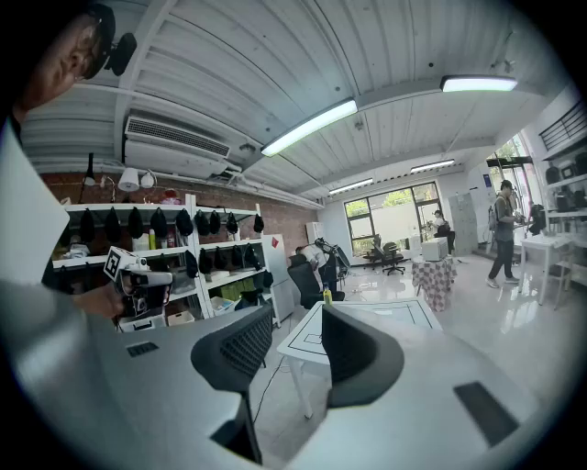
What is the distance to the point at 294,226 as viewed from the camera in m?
4.28

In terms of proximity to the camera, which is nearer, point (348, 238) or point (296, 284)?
point (296, 284)

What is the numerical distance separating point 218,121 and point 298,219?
356.5 cm

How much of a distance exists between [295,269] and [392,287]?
2378mm

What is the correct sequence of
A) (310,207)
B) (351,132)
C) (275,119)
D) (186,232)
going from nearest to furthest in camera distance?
(186,232) < (275,119) < (351,132) < (310,207)

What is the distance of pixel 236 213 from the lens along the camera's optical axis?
1833 millimetres

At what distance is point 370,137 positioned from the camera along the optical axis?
2065 millimetres

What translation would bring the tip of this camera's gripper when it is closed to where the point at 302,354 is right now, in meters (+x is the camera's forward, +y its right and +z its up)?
(0.459, 0.043, -0.529)

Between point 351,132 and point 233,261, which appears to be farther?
point 351,132

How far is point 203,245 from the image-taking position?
4.580 ft

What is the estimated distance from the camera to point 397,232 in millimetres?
4582

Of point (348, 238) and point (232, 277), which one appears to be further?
point (348, 238)

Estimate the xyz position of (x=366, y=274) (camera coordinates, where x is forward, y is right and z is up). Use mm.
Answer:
(4097, 2286, -1195)

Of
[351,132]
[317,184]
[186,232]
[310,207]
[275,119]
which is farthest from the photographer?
[310,207]

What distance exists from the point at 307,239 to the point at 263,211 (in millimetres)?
2062

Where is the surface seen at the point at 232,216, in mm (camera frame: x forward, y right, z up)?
(1741, -823, 270)

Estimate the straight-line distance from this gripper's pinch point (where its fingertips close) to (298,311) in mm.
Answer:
2900

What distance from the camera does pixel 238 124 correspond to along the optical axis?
1.48m

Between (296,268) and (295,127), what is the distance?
1.93 metres

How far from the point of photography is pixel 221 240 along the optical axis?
2.24 metres

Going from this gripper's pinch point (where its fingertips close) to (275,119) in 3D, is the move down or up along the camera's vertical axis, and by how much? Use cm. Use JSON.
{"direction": "up", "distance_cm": 161.2}

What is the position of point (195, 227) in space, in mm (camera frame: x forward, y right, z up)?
(1348, -1091, 104)

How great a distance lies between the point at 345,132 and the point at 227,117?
182.7 cm

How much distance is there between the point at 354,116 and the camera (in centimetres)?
158.3

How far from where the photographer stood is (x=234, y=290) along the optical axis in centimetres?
186.8

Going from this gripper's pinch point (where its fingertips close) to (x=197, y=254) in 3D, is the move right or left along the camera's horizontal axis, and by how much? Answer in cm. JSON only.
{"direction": "left", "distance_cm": 104.2}

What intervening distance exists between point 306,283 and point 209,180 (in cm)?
237.6
